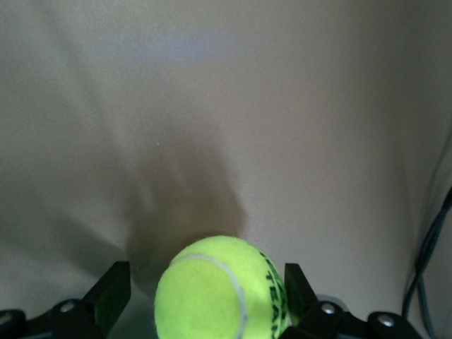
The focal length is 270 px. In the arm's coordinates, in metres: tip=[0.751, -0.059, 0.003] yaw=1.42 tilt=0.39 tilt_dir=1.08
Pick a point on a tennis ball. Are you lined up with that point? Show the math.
Tennis ball: at (220, 289)
Spot straight below the gripper: (205, 263)
Offset right in the image: about -0.009 m (as if seen from straight overhead; perspective puts the point's pixel right of the landing spot)
Offset up in the image: about 0.019 m (as if seen from straight overhead; perspective puts the point's pixel below the landing spot)
Image right, in the arm's axes = (cos(yaw), sin(yaw)) = (cos(1.42), sin(1.42)) = (0.150, 0.989)
Image up, in the arm's axes = (-sin(yaw), cos(yaw)) = (-0.989, 0.150)
Move = offset right * image right + offset up * image up = -0.009 * (0.150, 0.989) + 0.019 * (-0.989, 0.150) = (-0.020, -0.006) m
New position = tip + move = (0.751, -0.059) + (-0.020, -0.006) = (0.731, -0.065) m
Distance to move = sqrt((-0.020)^2 + (-0.006)^2) = 0.021 m
Lined up (within 0.02 m)? 0.021 >= 0.02, so no
